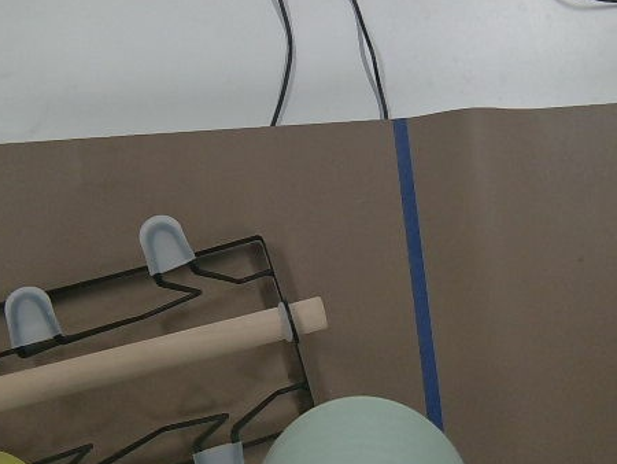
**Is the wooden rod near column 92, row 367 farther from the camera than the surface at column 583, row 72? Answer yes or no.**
no

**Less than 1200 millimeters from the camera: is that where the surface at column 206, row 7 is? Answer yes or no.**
yes

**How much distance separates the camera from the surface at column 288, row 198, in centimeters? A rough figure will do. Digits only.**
45

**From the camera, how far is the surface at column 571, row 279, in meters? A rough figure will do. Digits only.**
0.45

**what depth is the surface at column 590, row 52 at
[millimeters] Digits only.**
602

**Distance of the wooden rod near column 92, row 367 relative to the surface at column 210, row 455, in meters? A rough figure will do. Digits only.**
0.06

